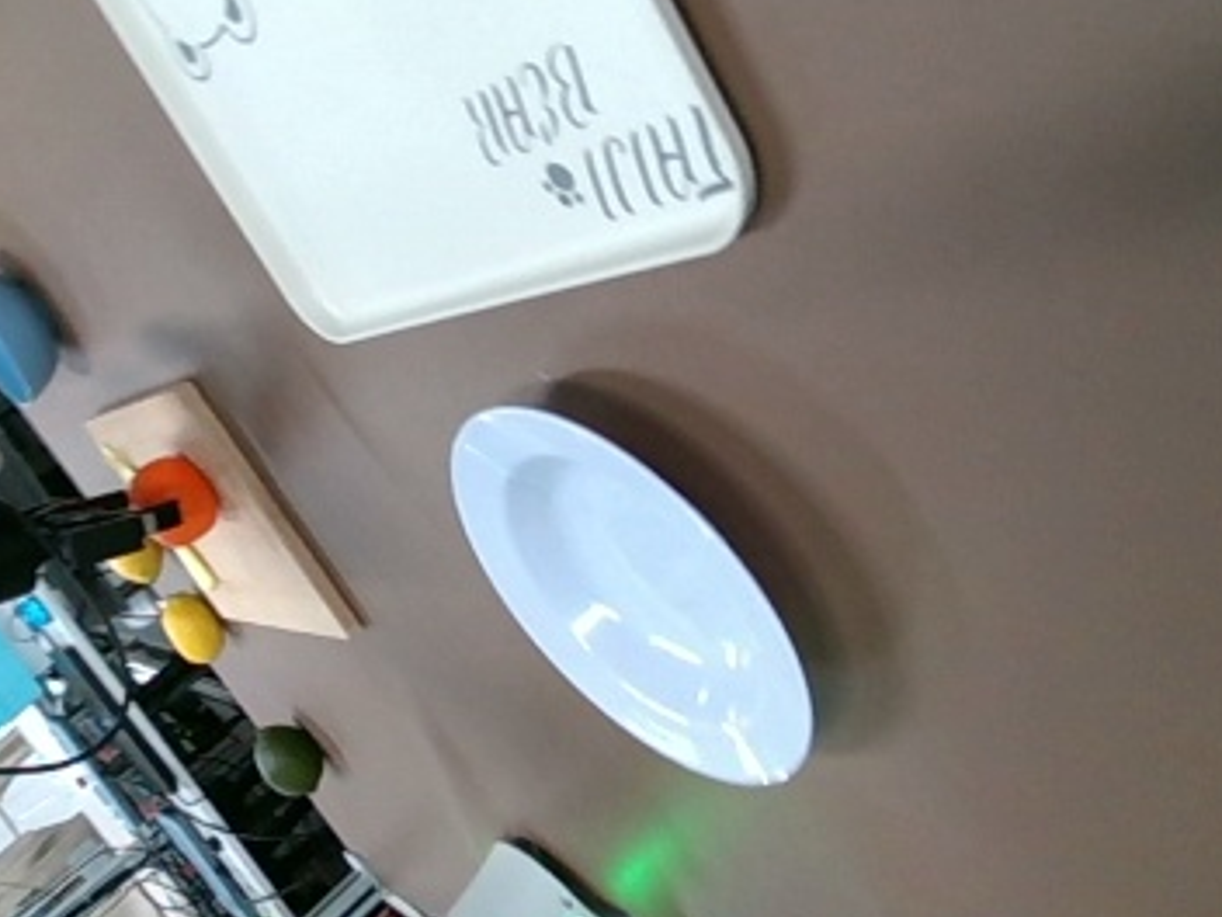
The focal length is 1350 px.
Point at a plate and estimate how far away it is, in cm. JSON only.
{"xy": [626, 588], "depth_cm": 67.6}
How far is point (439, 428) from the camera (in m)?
0.748
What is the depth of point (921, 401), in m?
0.452
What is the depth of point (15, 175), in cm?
103.5
